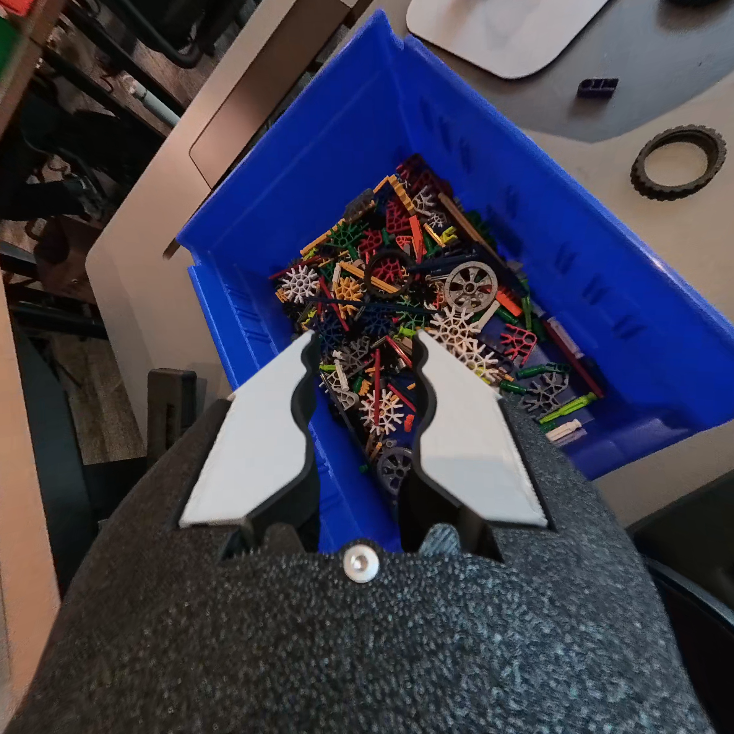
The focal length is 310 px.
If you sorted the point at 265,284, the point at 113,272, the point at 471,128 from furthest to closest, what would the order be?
the point at 113,272 > the point at 265,284 > the point at 471,128

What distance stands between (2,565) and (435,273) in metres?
0.421

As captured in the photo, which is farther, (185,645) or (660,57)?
(660,57)

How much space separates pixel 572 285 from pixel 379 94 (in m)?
0.196

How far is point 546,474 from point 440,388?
37 mm

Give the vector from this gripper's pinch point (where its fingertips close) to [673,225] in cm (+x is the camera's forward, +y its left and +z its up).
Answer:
(4.7, -19.8, 7.6)

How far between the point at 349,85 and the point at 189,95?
2.207 meters

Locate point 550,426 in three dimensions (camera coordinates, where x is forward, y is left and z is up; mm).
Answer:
(207, -123, -40)

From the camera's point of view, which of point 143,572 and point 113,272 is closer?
point 143,572

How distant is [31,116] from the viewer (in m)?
1.111

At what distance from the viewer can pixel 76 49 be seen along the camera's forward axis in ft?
7.324

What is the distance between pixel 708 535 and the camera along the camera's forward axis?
0.157m

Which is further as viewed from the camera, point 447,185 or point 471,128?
point 447,185

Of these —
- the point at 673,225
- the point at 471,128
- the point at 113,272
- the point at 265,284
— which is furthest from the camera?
the point at 113,272

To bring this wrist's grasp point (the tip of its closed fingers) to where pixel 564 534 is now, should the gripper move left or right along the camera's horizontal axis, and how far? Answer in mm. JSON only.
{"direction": "right", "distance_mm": 38}

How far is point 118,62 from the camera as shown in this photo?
1.283 m

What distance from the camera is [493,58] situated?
0.851ft

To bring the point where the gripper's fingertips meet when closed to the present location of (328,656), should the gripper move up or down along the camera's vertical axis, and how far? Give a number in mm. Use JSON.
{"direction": "down", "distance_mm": 55}

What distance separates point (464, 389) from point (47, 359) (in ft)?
9.602

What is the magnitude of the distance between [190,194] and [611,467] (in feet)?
1.759

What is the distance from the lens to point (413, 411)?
239mm

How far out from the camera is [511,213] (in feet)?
0.613

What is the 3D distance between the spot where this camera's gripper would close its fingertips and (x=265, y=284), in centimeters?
20.3

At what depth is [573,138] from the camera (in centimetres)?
22.9

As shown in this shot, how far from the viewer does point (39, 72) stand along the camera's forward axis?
4.275 feet

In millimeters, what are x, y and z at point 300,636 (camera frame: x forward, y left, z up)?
(43, 9, -38)

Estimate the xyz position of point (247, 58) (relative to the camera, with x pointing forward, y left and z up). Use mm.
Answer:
(405, 157, 405)
